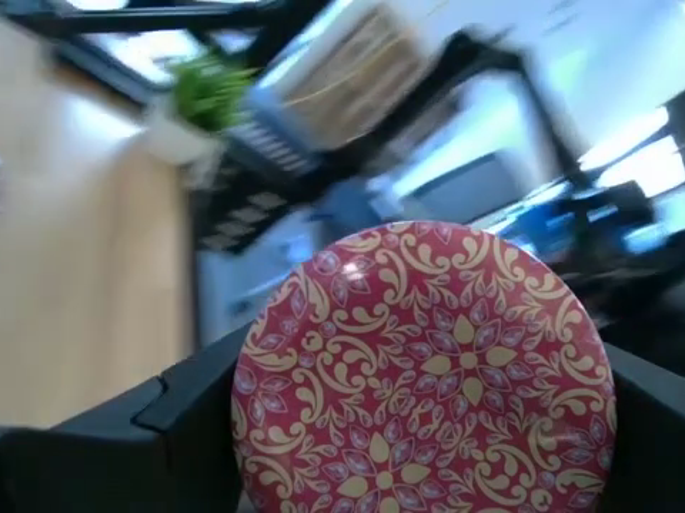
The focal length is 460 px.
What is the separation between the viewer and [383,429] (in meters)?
0.075

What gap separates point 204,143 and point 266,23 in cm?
17.8

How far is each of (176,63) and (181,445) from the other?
60.5 cm

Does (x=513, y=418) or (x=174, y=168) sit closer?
(x=513, y=418)

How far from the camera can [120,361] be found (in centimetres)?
42.6

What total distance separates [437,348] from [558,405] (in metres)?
0.021

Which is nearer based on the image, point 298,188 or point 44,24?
point 44,24

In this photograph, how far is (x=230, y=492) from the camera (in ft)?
0.265

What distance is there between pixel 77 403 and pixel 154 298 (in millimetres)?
146

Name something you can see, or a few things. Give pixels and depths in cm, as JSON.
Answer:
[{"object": "pink holder", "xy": [423, 378], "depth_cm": 7.4}]

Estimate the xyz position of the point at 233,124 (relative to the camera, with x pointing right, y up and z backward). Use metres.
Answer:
(-0.148, 0.179, -0.635)

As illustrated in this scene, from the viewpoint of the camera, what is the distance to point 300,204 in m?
0.887

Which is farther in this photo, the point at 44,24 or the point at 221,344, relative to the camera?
the point at 44,24

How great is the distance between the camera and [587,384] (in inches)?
2.80

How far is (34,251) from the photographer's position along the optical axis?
1.397ft

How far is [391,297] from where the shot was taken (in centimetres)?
7.4

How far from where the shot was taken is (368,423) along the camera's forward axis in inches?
2.94

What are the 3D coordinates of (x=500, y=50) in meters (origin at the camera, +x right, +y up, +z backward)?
(0.249, 0.325, -0.717)
